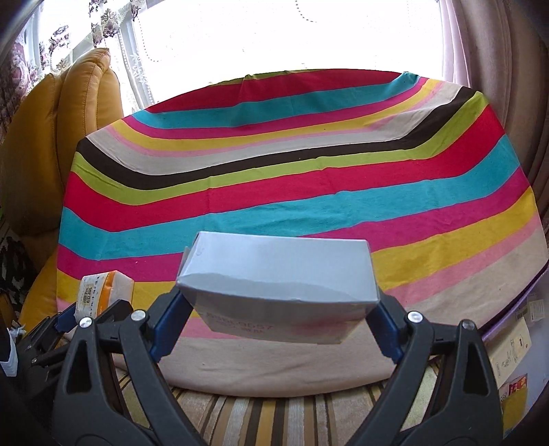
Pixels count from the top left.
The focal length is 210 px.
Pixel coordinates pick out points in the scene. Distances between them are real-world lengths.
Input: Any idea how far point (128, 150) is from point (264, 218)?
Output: 0.384 m
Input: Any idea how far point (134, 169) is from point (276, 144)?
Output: 0.320 m
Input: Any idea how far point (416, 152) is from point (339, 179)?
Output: 0.201 m
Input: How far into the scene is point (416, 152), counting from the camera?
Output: 0.342 m
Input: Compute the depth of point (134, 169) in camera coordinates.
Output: 0.382 m
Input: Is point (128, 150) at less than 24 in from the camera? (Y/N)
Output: Y
